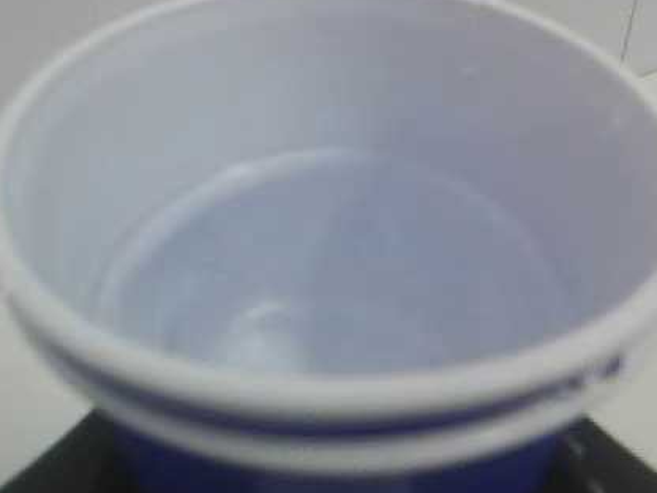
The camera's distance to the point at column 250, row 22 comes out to 11 cm.
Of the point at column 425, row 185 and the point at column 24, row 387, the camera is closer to the point at column 425, row 185.
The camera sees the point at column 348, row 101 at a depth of 12 cm.
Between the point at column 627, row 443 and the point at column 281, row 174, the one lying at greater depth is the point at column 627, row 443.
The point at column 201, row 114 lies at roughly 11 cm from the camera.
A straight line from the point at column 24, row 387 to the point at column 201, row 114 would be 20 cm long.
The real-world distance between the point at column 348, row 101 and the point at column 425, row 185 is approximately 2 cm.
